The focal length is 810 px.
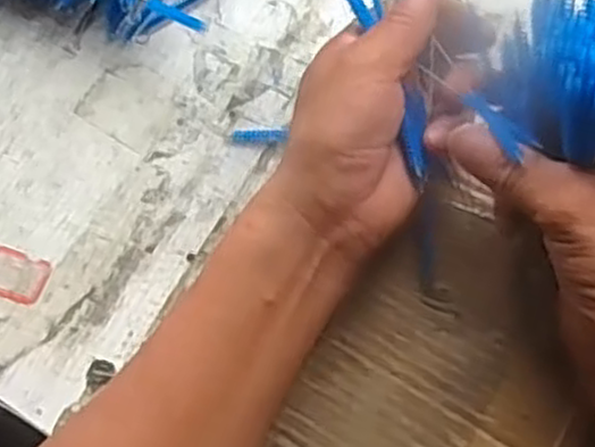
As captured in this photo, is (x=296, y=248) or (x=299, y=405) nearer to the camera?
(x=296, y=248)

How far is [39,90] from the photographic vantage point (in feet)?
1.557

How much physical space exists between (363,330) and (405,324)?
2.1 cm

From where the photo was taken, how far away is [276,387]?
14.49 inches

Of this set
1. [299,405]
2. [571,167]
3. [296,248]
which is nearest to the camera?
[571,167]

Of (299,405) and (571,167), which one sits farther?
(299,405)

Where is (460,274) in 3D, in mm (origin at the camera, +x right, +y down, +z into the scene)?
(82, 25, 404)

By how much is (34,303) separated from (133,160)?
88 millimetres

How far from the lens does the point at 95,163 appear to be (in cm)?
45.5

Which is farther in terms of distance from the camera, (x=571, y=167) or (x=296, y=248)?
(x=296, y=248)

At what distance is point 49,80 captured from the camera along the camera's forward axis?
47.6cm

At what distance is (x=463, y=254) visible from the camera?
40.4cm

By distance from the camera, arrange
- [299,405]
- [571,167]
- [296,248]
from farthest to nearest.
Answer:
[299,405]
[296,248]
[571,167]

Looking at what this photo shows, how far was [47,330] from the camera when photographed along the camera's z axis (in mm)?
430

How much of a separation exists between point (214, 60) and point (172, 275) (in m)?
0.127

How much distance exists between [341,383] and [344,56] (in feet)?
0.515

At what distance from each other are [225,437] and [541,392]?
14.8cm

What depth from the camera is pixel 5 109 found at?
47.4 centimetres

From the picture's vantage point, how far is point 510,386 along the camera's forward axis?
15.22 inches

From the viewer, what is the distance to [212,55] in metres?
0.468

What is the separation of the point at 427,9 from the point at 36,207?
23.5 centimetres

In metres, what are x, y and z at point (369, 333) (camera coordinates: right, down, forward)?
(0.036, 0.053, 0.404)

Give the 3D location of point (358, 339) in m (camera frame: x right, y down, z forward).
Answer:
(0.031, 0.056, 0.405)
